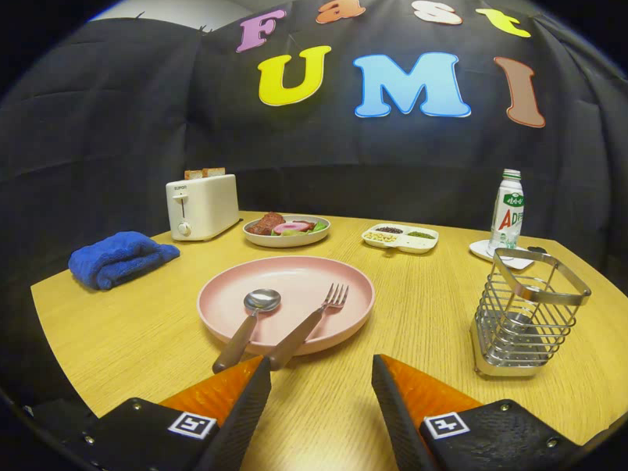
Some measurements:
Query: How much extra distance from the camera does the point at (x=249, y=250) have compared with the point at (x=323, y=367)? I need it in centimeters.
Result: 34.6 cm
Query: Please tell me the depth of the point at (x=213, y=172) as seen from the camera. I need it in centimeters.
Result: 63.0 cm
Query: From the camera's point of view, which is nearer: the point at (x=241, y=440) or the point at (x=134, y=334)?
Result: the point at (x=241, y=440)
Query: What is the Euclidean distance between the point at (x=249, y=250) and the point at (x=419, y=438)? I need it in centimeters.
Result: 51.8 cm
